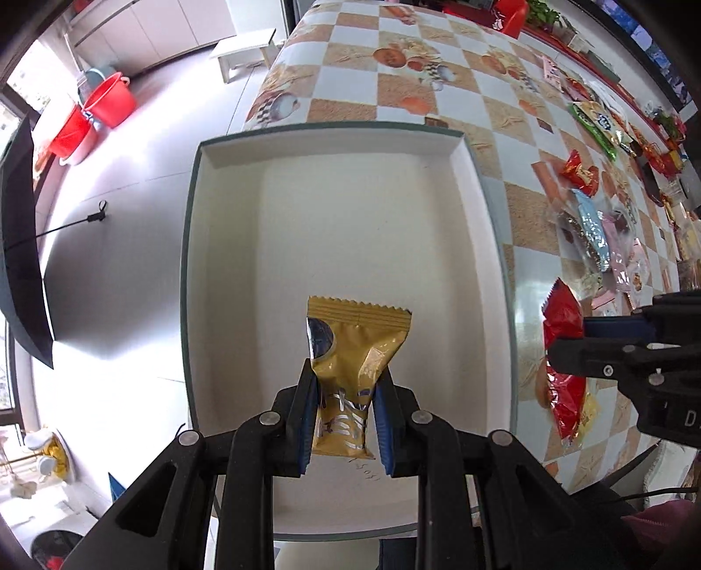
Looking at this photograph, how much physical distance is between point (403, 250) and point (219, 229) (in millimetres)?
135

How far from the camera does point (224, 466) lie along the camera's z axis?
6.3 cm

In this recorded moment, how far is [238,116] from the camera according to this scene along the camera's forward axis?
2.704 feet

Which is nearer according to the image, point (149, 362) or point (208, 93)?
point (149, 362)

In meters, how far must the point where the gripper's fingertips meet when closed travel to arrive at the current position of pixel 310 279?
0.071

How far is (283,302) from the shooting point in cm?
17.5

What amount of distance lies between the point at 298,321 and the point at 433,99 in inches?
10.16

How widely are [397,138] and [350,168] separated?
0.045 m

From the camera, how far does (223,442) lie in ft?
0.224

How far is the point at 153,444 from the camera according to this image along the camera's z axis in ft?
2.233

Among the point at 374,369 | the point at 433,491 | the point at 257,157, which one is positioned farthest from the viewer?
the point at 257,157

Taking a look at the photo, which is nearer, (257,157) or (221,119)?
(257,157)

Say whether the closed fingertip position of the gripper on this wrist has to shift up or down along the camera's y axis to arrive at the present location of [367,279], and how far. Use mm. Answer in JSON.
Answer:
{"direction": "up", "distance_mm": 47}

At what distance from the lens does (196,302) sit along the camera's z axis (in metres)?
0.156

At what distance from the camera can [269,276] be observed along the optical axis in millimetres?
177

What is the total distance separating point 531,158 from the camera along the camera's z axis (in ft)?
0.680

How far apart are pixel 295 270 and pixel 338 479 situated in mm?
151

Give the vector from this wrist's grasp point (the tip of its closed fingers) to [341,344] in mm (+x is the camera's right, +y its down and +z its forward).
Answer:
(-1, -18, -33)

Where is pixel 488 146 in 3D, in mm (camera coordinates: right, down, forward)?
(142, -150, 207)

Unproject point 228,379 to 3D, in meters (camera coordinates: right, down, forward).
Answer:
(-0.079, 0.055, 0.167)

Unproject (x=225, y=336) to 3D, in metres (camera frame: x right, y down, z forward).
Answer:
(-0.081, 0.026, 0.170)

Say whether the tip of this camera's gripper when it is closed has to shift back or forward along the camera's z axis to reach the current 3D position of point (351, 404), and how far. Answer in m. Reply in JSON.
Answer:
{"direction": "back", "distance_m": 0.033}

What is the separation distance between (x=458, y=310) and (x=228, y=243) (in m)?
0.172

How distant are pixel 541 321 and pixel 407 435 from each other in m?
0.189

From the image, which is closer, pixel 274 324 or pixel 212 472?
pixel 212 472

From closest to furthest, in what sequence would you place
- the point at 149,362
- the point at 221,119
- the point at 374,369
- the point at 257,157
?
1. the point at 374,369
2. the point at 257,157
3. the point at 149,362
4. the point at 221,119

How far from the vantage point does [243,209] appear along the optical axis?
18.4 cm
